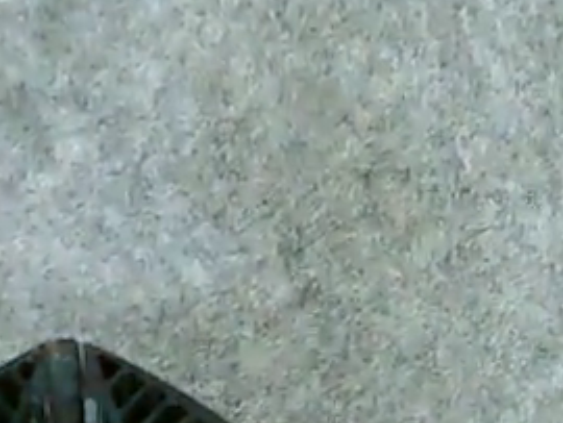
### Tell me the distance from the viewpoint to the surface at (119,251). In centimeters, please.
Depth: 15.4 centimetres.

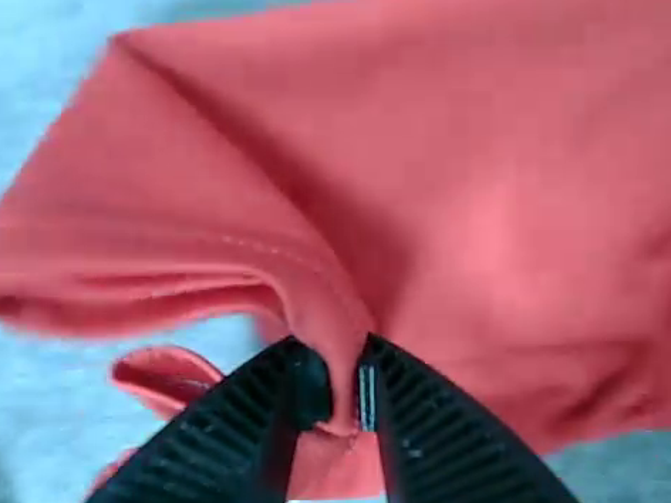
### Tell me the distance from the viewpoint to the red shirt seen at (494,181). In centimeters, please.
Depth: 17.0 centimetres.

